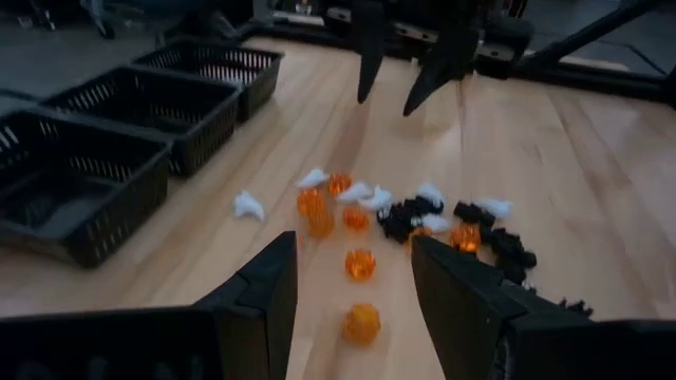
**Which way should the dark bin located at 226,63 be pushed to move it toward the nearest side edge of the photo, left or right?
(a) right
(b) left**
(b) left

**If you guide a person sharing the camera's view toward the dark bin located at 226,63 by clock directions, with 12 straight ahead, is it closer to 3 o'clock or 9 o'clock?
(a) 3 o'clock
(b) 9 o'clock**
(b) 9 o'clock

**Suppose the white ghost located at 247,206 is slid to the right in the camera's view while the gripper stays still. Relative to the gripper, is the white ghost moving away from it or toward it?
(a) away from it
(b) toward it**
(b) toward it

